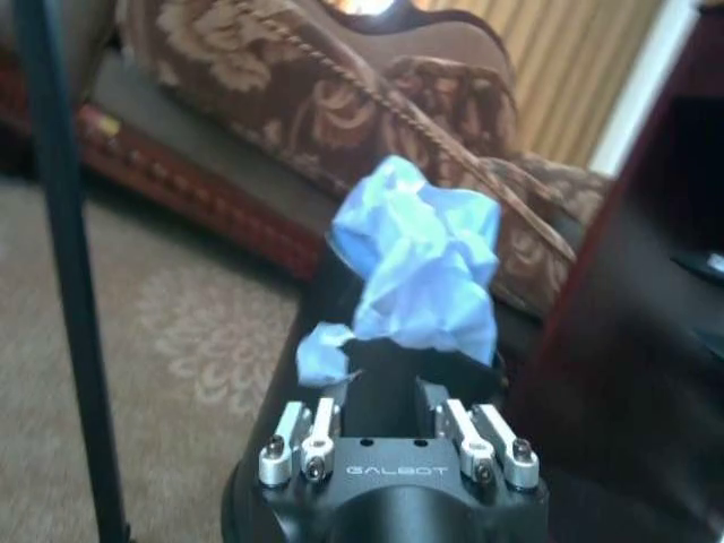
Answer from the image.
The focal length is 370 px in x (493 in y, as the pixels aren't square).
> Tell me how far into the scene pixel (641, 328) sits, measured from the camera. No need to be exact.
around 0.60 m
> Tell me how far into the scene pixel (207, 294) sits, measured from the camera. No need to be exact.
around 0.74 m
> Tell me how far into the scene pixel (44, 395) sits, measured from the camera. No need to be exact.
around 0.40 m
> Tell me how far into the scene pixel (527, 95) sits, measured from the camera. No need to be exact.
around 2.70 m
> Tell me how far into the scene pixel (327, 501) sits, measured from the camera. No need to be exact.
around 0.11 m
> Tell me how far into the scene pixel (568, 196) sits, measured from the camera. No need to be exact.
around 1.41 m
